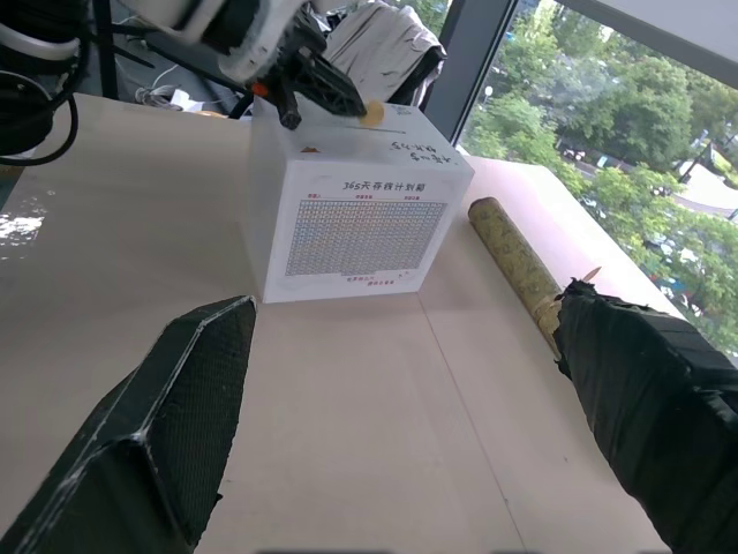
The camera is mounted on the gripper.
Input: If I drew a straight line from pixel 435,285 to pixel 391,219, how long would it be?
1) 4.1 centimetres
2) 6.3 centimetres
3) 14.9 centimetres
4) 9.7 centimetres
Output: 3
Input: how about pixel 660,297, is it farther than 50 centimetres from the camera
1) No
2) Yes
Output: 2
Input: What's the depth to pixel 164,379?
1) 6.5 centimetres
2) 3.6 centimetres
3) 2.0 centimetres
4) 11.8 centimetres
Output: 1
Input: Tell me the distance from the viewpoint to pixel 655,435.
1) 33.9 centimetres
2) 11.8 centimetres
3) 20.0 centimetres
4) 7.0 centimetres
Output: 4
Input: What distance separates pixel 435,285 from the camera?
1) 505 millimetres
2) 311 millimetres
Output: 1
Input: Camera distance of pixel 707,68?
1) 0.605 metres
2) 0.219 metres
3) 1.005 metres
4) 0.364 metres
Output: 1
